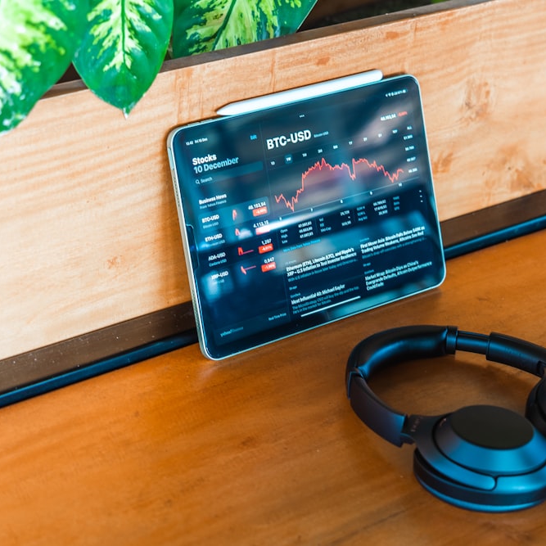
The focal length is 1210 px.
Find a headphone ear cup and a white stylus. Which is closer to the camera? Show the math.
Headphone ear cup: at (486, 461), depth ≈ 79.5 cm
White stylus: at (300, 93), depth ≈ 96.3 cm
Comparison: 79.5 < 96.3
Answer: headphone ear cup
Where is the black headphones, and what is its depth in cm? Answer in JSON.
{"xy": [496, 434], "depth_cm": 80.7}
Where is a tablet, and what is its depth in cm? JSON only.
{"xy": [305, 213], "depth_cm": 98.0}
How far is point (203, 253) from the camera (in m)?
0.941
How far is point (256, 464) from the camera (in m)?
0.857
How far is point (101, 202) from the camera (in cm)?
92.3
